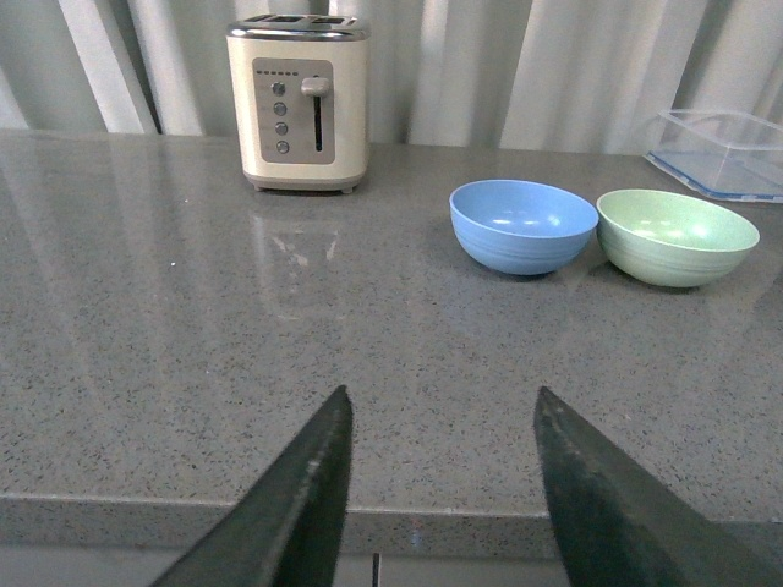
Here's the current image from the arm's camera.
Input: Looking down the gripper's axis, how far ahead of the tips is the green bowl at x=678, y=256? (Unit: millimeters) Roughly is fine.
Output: 274 millimeters
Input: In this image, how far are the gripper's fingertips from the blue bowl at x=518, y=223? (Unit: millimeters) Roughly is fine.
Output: 424 millimeters
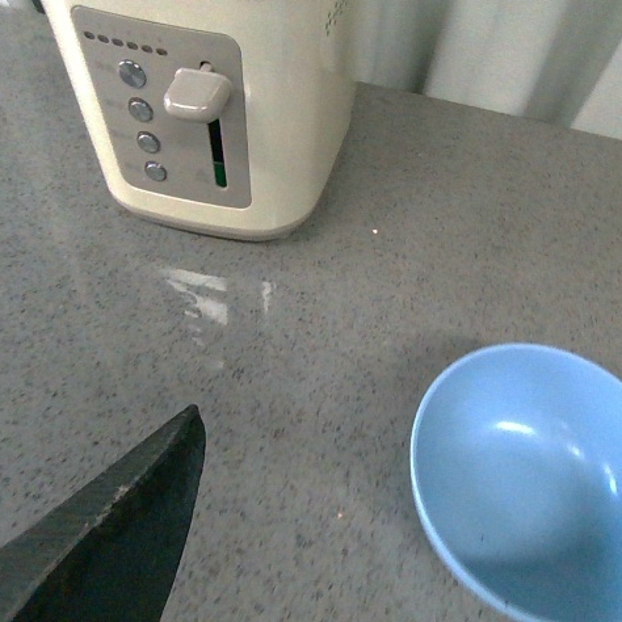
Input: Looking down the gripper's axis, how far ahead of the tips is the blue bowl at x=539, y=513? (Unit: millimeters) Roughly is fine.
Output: 105 millimeters
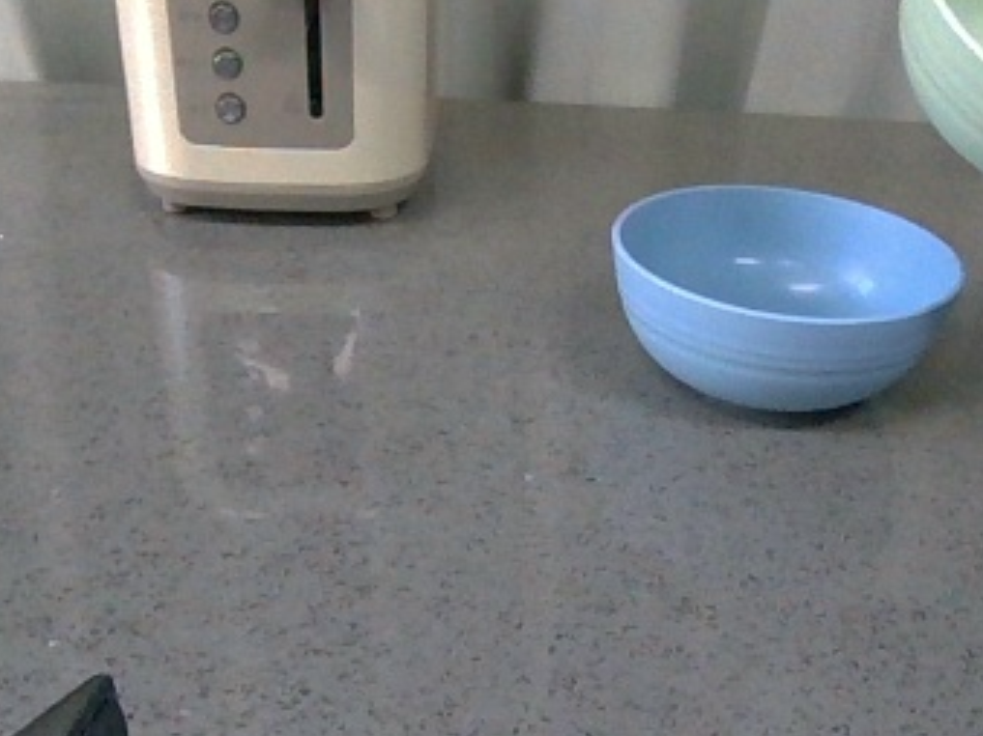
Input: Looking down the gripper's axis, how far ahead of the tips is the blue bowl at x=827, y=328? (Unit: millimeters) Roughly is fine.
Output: 283 millimeters
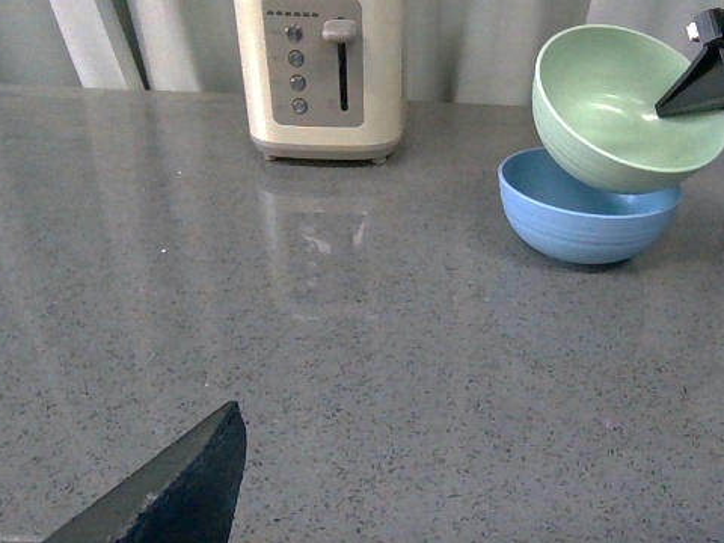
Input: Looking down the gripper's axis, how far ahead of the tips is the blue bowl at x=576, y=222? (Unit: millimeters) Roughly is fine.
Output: 288 millimeters
